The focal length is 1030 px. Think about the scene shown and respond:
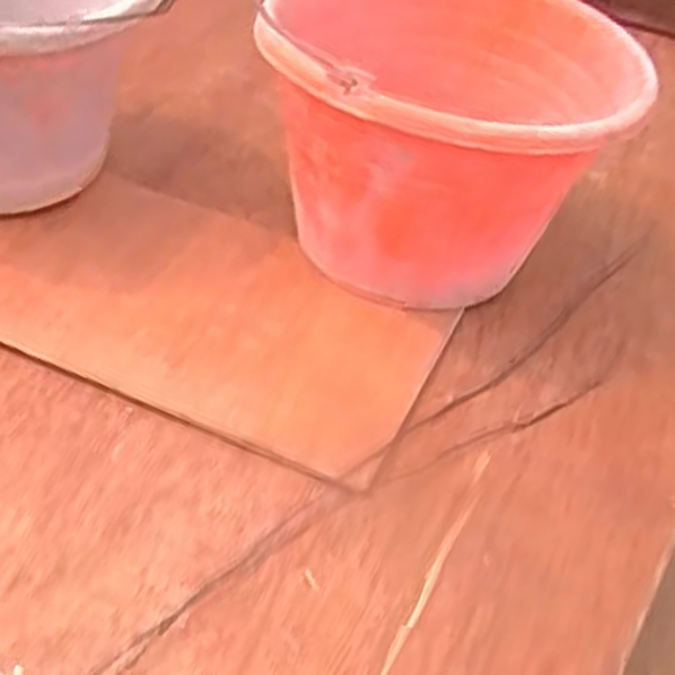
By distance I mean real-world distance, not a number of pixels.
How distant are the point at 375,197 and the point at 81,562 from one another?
0.289m

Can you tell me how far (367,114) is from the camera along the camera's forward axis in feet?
2.001

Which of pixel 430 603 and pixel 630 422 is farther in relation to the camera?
pixel 630 422

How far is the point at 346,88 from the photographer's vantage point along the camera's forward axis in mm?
610

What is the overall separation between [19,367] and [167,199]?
0.683 ft

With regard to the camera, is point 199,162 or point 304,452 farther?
point 199,162

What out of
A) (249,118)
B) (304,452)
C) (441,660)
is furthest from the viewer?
(249,118)

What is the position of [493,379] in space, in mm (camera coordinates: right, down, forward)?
(101, 28, 683)

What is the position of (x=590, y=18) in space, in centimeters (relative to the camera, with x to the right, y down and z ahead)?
(18.1, -22.9, 77.5)

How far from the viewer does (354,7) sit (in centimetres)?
76.8

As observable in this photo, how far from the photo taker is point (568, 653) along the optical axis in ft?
1.792

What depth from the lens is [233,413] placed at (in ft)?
2.092

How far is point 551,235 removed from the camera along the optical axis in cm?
80.7

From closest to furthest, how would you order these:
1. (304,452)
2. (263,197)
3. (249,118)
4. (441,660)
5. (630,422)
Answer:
(441,660)
(304,452)
(630,422)
(263,197)
(249,118)

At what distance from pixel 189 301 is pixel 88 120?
14.2cm

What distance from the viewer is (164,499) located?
584 millimetres

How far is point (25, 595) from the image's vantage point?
526mm

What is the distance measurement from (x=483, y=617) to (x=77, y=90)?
1.365 feet

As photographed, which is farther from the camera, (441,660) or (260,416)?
(260,416)

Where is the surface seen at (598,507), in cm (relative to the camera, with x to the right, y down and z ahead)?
(15.6, 10.2, 63.1)

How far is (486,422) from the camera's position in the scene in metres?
0.664

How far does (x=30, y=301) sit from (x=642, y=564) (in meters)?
0.415

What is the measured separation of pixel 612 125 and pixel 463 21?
0.572ft
